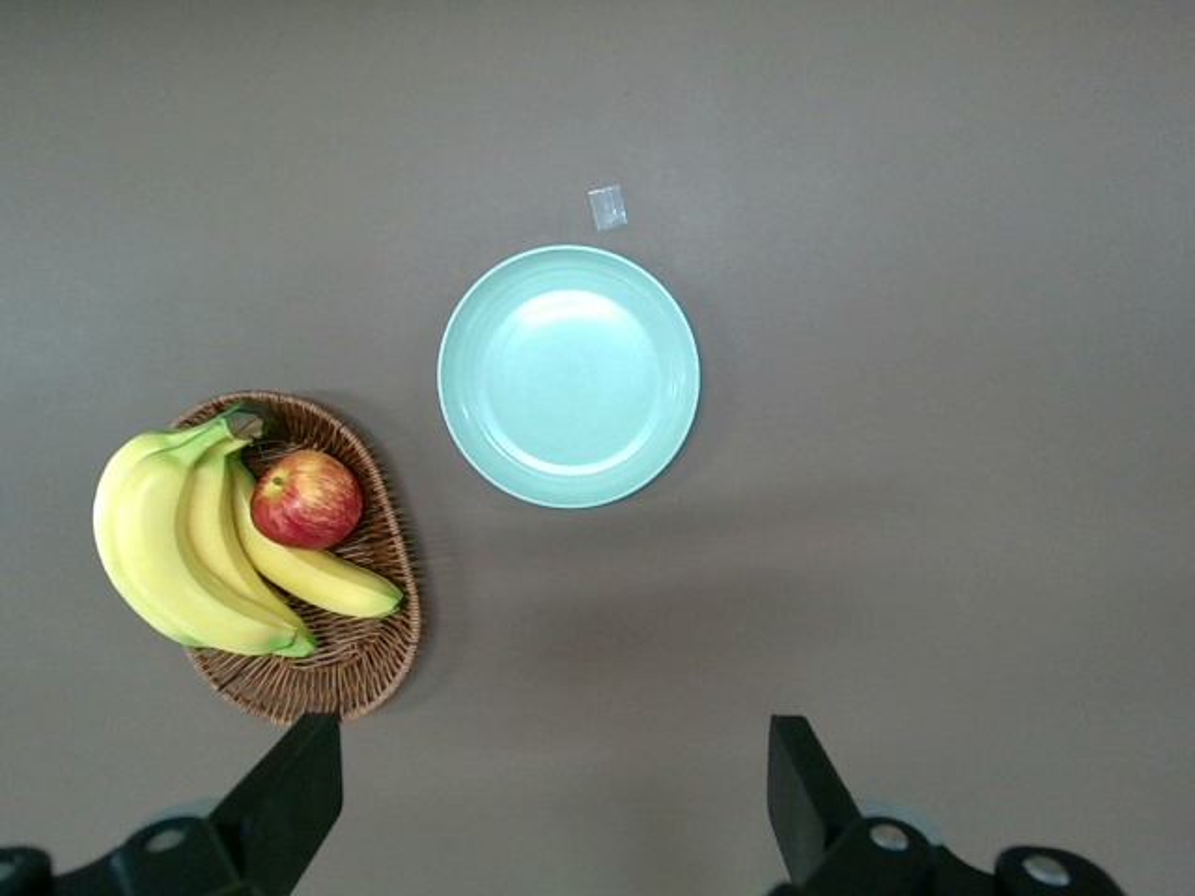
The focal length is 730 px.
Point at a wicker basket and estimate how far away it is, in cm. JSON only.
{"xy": [365, 654], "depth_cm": 59.7}
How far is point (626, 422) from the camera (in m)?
0.562
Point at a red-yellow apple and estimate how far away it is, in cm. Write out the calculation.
Position in the image: (309, 497)
Endpoints: (260, 477), (355, 524)
Size in pixels = sqrt((355 - 260)^2 + (524 - 477)^2) = 106 px
Real size: about 7.6 cm
Depth = focal length * real size / size in pixels = 730 * 7.6 / 106 = 52.3 cm
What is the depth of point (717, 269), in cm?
54.7
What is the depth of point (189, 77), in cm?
54.8
